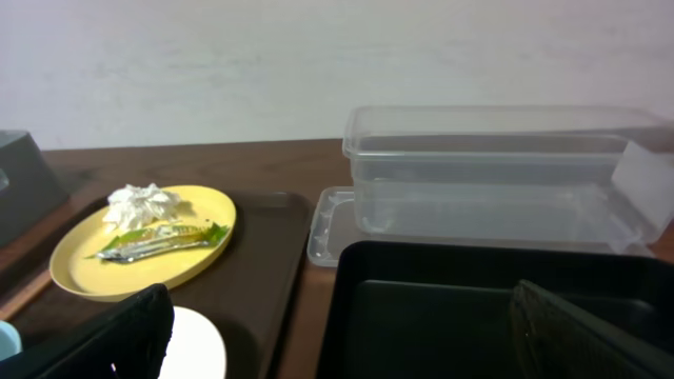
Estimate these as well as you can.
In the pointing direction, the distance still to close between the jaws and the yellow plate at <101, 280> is 19.1 cm.
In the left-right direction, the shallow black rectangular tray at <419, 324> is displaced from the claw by 6.9 cm right.
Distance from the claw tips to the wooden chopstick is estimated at 37.3 cm.
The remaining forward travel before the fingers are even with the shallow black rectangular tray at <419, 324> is 13.3 cm.
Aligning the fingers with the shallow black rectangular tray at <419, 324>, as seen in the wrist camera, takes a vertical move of 14.4 cm down.
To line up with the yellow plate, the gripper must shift left.
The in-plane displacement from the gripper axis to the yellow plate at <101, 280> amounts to 22.9 cm left and 14.9 cm down.
